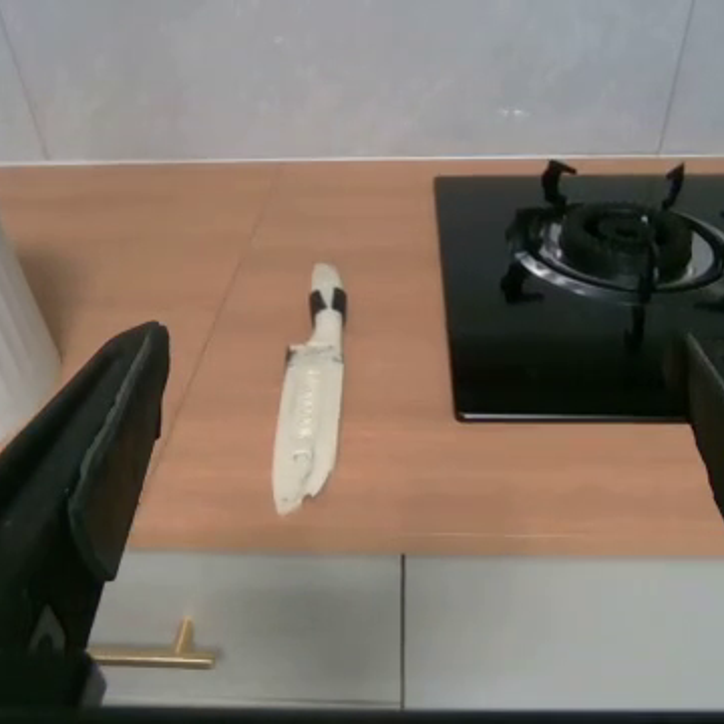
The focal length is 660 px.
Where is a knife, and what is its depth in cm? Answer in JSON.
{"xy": [306, 441], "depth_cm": 40.3}
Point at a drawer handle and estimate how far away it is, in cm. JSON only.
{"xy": [145, 656], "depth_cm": 52.0}
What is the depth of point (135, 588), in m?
0.464
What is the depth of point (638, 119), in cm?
85.7
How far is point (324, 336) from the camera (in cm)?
48.1
